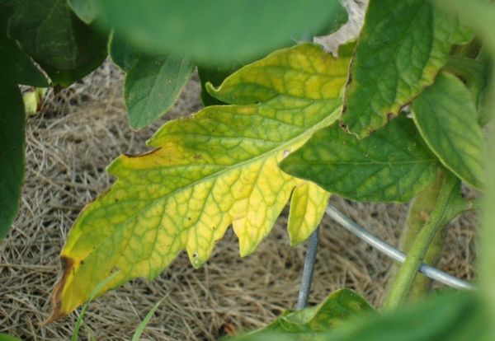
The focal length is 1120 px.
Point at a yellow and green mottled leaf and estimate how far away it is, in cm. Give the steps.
Location: (209, 177)
Edges: (51, 318), (351, 49)
Span in pixels = sqrt((351 - 51)**2 + (318 - 49)**2) = 403 px
Physical span ~ 14.6 cm
Depth = focal length * physical span / span in pixels = 1120 * 14.6 / 403 = 40.6 cm
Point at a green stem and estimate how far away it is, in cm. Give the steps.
Location: (423, 242)
Edges: (390, 308), (454, 178)
Span in pixels = sqrt((454 - 390)**2 + (308 - 178)**2) = 145 px
Physical span ~ 5.0 cm
Depth = focal length * physical span / span in pixels = 1120 * 5.0 / 145 = 38.6 cm
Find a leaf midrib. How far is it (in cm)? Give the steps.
Location: (223, 170)
Edges: (75, 242), (340, 109)
Span in pixels = sqrt((340 - 75)**2 + (242 - 109)**2) = 297 px
Physical span ~ 10.8 cm
Depth = focal length * physical span / span in pixels = 1120 * 10.8 / 297 = 40.7 cm
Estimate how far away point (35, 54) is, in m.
0.39
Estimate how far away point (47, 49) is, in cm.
38.5
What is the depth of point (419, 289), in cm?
45.9
